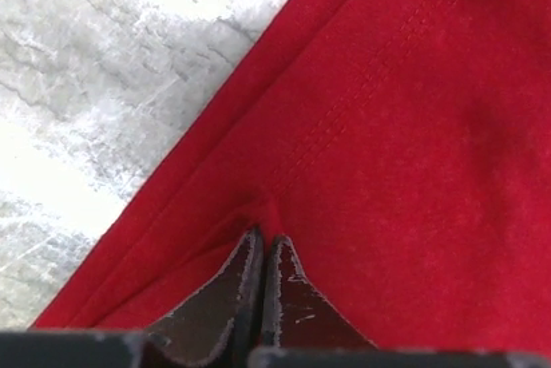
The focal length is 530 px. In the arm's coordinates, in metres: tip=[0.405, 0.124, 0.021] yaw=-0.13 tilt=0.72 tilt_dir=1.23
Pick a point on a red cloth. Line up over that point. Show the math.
Red cloth: at (472, 119)
Spot straight below the gripper: (266, 238)
Gap right in the image: about 0.062 m
Gap up in the image: about 0.036 m
Image right, in the arm's axes = (cos(yaw), sin(yaw)) = (cos(-0.13), sin(-0.13)) = (0.992, -0.130)
Image up, in the arm's axes = (-sin(yaw), cos(yaw)) = (0.130, 0.992)
Move = gap right * image right + gap up * image up = 0.062 * (0.992, -0.130) + 0.036 * (0.130, 0.992) = (0.066, 0.028) m
Goal = tip + move = (0.405, 0.124) + (0.066, 0.028) = (0.471, 0.152) m
Length of the move = sqrt(0.066^2 + 0.028^2) = 0.072 m
Lined up before the move (within 0.02 m)? 0.072 >= 0.02, so no
